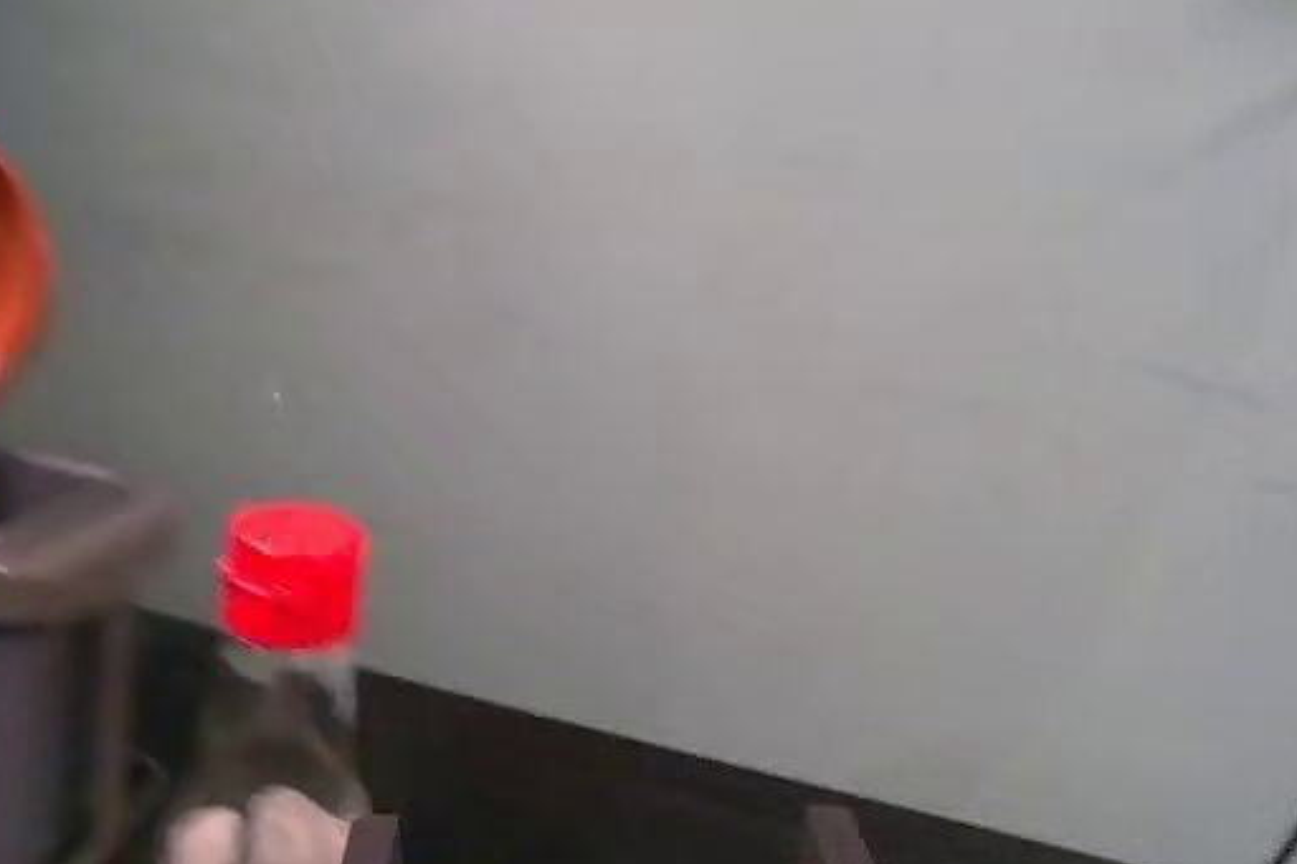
Does the red cap measure less than 0.07 meters from side to side?
a) No b) Yes
b

distance from camera to the red cap?
a) 0.196 meters b) 0.114 meters
a

